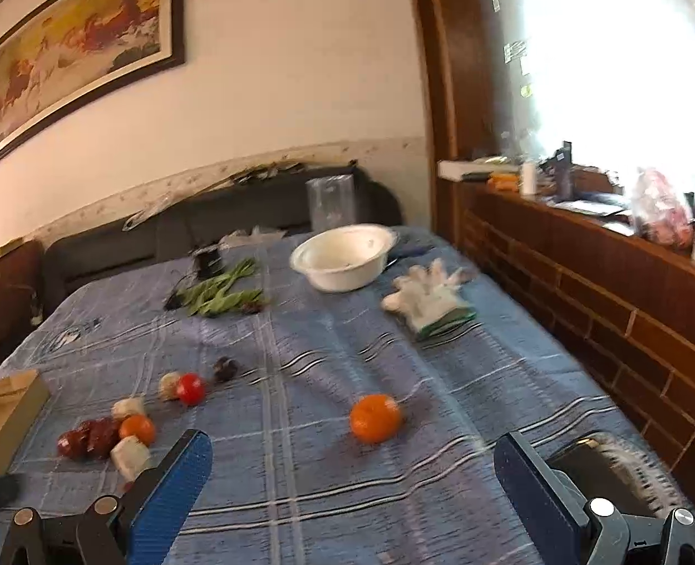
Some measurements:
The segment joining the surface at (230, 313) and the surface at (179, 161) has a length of 1.399 m.
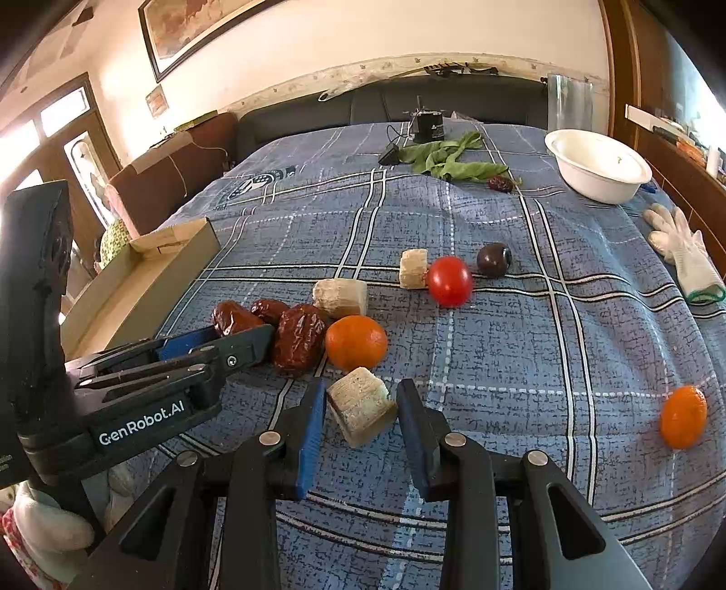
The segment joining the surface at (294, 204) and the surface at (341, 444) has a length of 0.267 m.
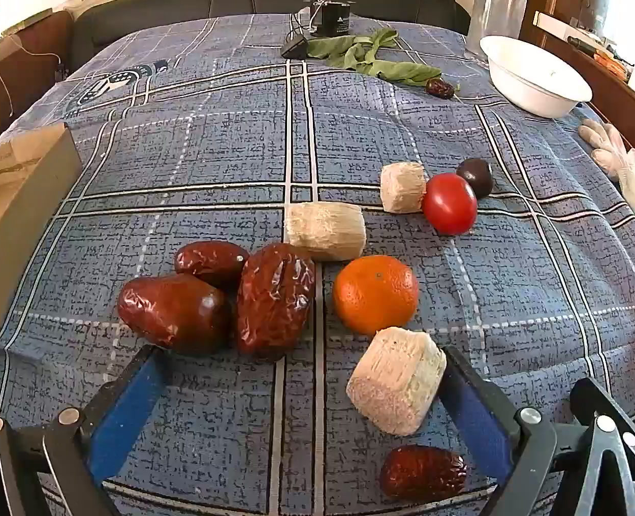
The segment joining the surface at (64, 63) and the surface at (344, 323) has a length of 1.782 m.
